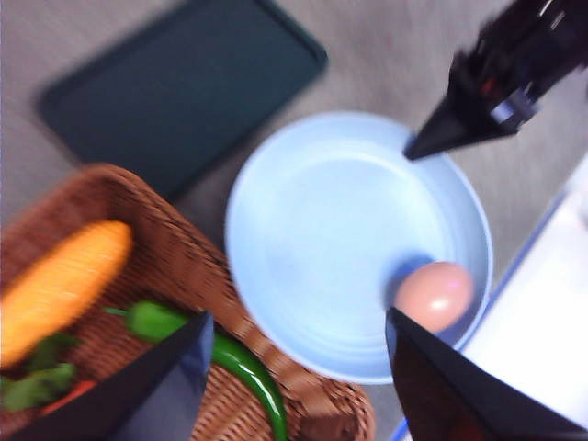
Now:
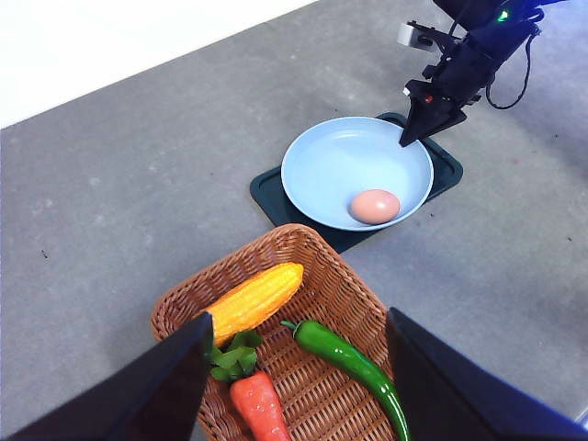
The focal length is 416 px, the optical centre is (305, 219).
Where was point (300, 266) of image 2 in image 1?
[123, 226]
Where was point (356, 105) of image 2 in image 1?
out of view
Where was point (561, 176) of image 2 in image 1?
[442, 64]
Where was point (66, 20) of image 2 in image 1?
out of view
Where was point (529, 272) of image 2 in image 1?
hidden
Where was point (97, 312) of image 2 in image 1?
out of view
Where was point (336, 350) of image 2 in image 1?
hidden
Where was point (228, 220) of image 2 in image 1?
[16, 163]
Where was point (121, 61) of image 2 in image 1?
out of view
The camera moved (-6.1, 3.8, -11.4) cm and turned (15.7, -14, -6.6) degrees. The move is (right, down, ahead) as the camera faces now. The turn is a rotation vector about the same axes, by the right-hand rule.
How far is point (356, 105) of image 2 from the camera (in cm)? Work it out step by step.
In image 1: out of view, so can't triangulate
Depth by eye ≈ 69.5 cm
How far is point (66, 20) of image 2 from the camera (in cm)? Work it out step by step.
In image 1: out of view, so can't triangulate
Depth by eye ≈ 63.8 cm
